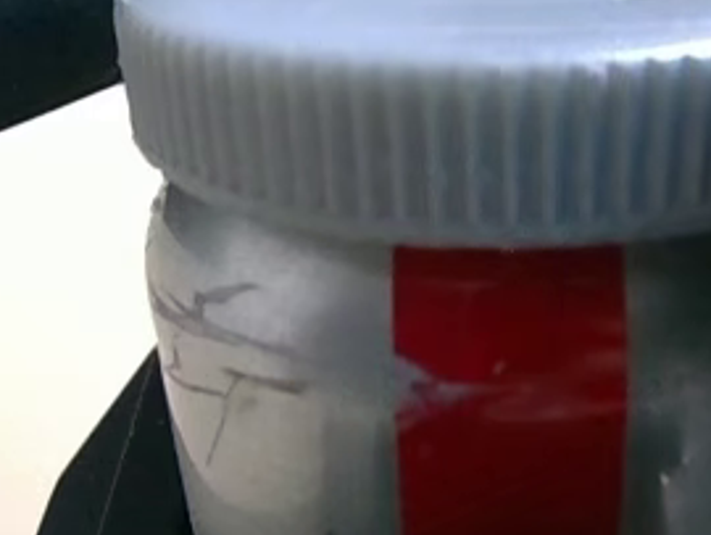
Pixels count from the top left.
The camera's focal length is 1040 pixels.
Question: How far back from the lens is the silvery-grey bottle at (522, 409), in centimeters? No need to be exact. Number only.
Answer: 6

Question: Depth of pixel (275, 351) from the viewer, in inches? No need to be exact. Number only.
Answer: 3

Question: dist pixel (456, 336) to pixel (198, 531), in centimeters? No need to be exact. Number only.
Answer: 3

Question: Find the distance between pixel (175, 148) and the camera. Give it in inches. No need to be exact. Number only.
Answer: 3

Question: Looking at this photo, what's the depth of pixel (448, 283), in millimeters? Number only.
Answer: 61

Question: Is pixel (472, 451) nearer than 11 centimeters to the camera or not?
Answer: Yep

